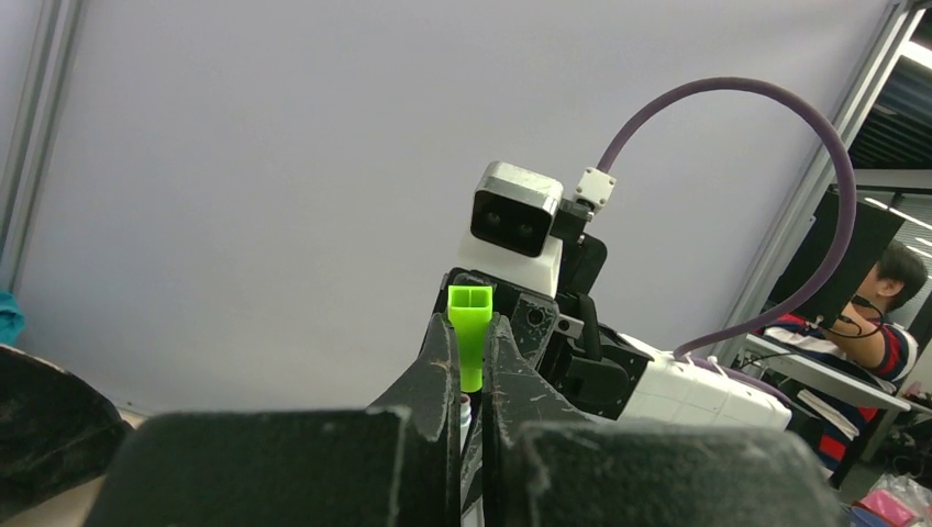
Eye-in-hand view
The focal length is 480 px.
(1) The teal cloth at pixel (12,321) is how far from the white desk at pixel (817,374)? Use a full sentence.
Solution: The real-world distance between the white desk at pixel (817,374) and the teal cloth at pixel (12,321) is approximately 130.4 cm.
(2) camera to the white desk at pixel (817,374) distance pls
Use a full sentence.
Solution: The estimated depth of the white desk at pixel (817,374) from the camera is 89.0 cm.
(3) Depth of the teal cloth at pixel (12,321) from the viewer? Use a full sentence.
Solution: Measured from the camera, the teal cloth at pixel (12,321) is 63.2 cm away.
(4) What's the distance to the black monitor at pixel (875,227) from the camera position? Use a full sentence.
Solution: In camera coordinates, the black monitor at pixel (875,227) has a depth of 77.6 cm.
